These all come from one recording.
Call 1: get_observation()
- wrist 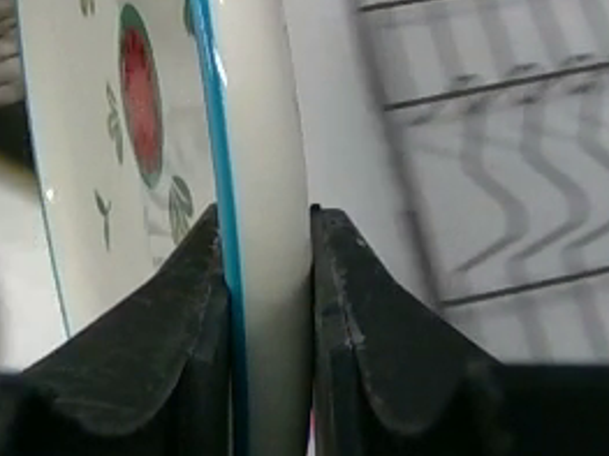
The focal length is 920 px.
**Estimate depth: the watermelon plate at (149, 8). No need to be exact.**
0.18 meters

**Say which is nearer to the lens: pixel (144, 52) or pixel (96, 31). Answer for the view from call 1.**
pixel (144, 52)

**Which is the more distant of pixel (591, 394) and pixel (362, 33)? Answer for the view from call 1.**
pixel (362, 33)

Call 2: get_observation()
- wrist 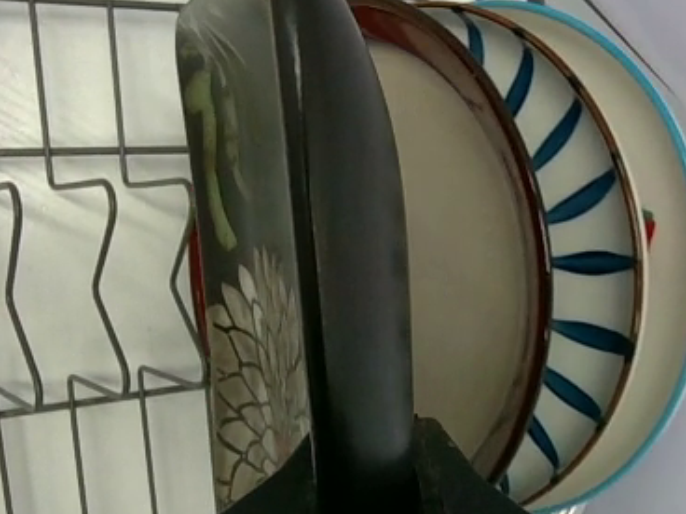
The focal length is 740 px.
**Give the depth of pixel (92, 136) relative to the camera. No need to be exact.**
0.34 meters

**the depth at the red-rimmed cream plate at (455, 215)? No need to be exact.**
0.23 meters

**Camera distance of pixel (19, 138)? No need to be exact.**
0.33 meters

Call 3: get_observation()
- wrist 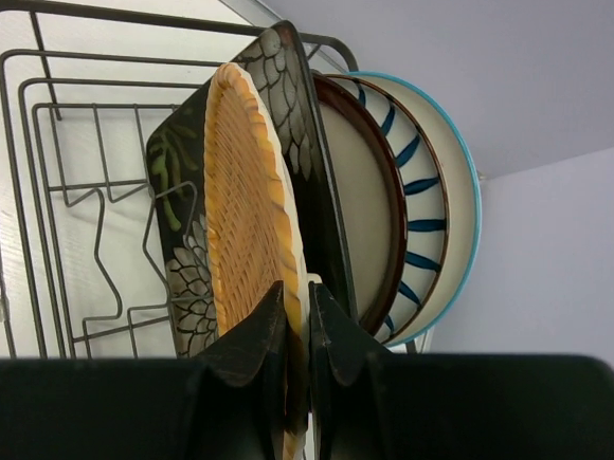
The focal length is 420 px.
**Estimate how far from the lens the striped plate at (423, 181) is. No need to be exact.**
0.26 meters

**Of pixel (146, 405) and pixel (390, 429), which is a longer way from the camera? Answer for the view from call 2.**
pixel (146, 405)

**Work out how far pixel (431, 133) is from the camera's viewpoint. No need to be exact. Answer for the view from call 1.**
0.50 meters

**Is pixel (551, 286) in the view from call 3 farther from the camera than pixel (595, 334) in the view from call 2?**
yes

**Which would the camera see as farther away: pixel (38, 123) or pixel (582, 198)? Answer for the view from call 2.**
pixel (38, 123)

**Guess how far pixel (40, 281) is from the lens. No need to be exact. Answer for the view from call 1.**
0.48 meters

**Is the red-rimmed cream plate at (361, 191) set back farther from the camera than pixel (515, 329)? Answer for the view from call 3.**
no

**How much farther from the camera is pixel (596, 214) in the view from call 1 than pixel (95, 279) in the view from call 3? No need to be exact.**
0.18 meters

